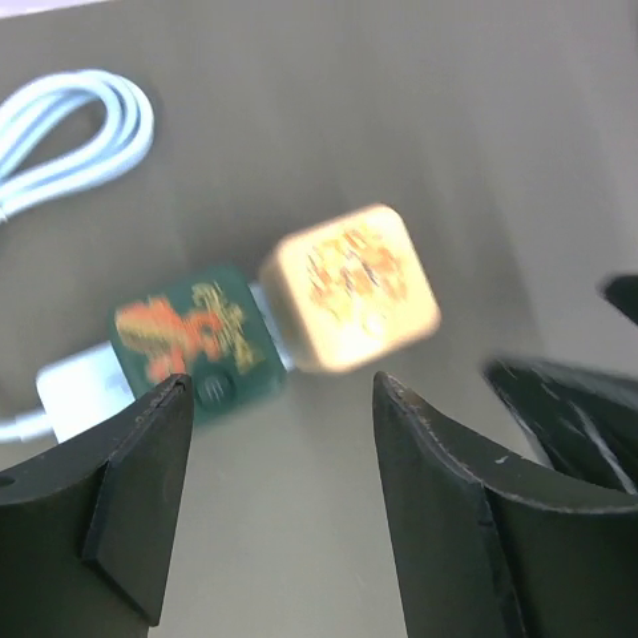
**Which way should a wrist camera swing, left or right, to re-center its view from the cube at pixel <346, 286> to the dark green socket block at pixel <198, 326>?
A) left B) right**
A

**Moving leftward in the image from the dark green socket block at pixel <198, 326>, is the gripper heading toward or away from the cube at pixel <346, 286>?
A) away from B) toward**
A

